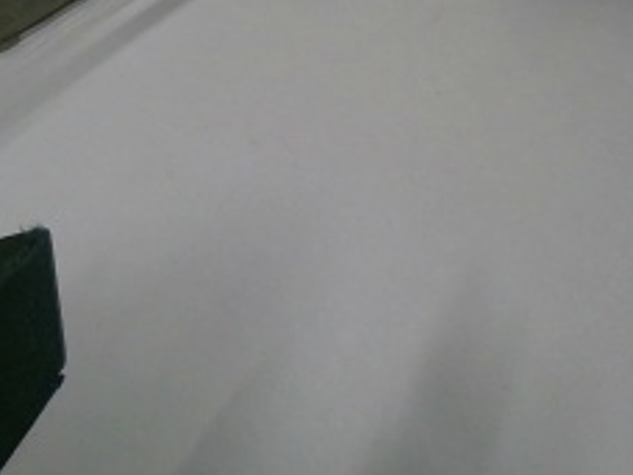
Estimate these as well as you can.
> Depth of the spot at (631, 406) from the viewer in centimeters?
It's 14.9 cm away.
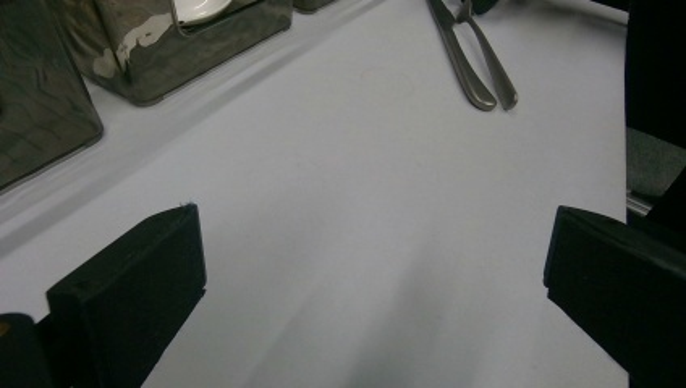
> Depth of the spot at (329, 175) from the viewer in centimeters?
It's 18.6 cm away.
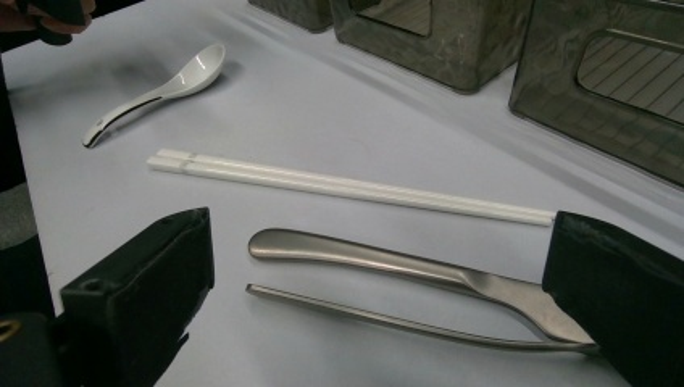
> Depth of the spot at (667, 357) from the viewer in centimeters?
It's 6.1 cm away.
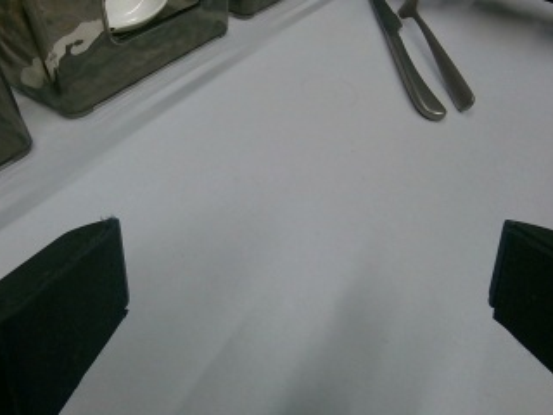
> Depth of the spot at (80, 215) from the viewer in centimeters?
It's 16.5 cm away.
